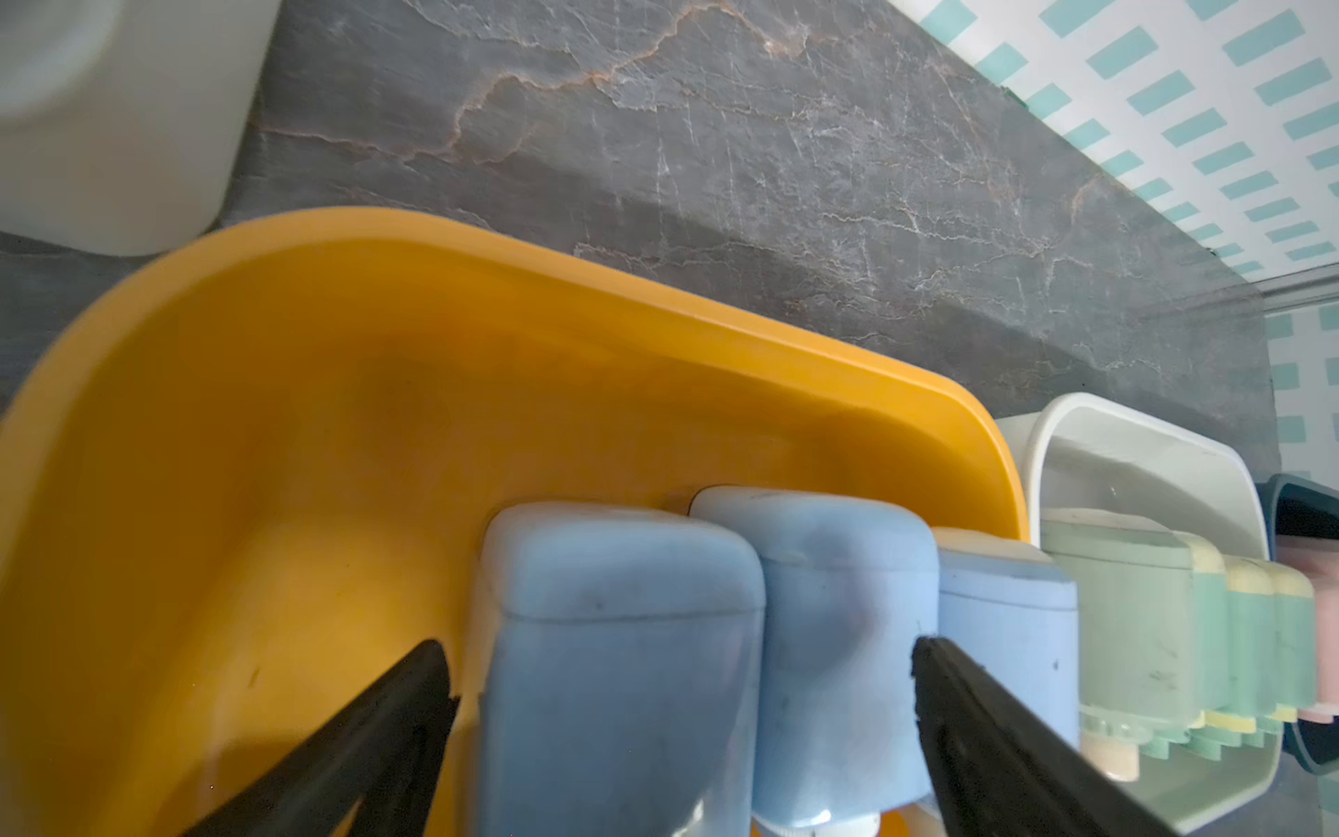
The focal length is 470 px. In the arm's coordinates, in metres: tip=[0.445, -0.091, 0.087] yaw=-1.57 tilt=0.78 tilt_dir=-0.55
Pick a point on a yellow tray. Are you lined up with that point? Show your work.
Yellow tray: pixel (290, 434)
Where the gripper would land, going straight down: (675, 670)
Error right in the picture ~ -0.082 m
Error up in the picture ~ 0.048 m
Picture right, in the arm's axes = (cos(yaw), sin(yaw)) = (cos(-1.57), sin(-1.57)) = (0.001, -1.000)
Picture up, in the arm's axes = (-sin(yaw), cos(yaw)) = (1.000, 0.001)
Move = error right * picture right + error up * picture up = -0.082 * (0.001, -1.000) + 0.048 * (1.000, 0.001) = (0.048, 0.082) m
Target = tip + move = (0.445, -0.091) + (0.048, 0.082) = (0.493, -0.009) m
Length of the move = sqrt(0.048**2 + 0.082**2) = 0.095 m
Lined up (within 0.02 m)? 0.095 >= 0.02, so no
